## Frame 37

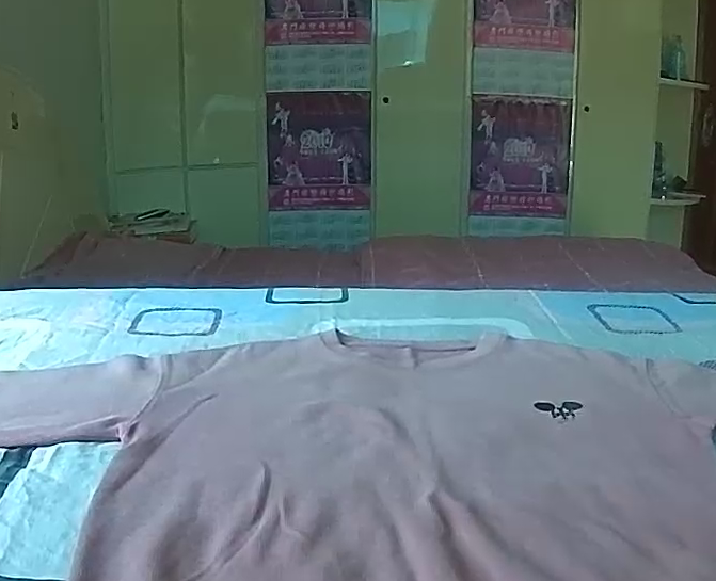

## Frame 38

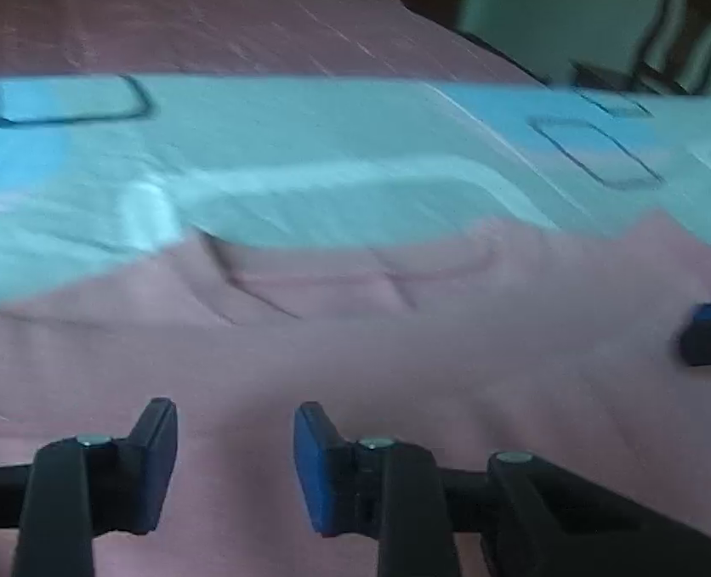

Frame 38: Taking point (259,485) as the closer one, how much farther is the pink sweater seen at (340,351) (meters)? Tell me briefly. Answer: Around 0.07 m deeper.
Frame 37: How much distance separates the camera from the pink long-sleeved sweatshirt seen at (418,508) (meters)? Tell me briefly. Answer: Maybe 0.54 m.
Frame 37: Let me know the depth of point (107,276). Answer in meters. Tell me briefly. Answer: 2.06 m from the camera.
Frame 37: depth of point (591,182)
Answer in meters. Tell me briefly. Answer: About 2.95 m from the camera.
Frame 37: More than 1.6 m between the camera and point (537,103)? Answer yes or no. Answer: Yes.
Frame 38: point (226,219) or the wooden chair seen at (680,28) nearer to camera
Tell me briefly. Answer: Pretty sure it's point (226,219).
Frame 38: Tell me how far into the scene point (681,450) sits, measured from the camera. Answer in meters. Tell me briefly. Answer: Around 0.24 m.
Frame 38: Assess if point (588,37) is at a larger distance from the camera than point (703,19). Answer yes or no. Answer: Yes.
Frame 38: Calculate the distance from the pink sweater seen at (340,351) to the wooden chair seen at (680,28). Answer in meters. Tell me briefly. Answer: The distance is about 2.69 m.
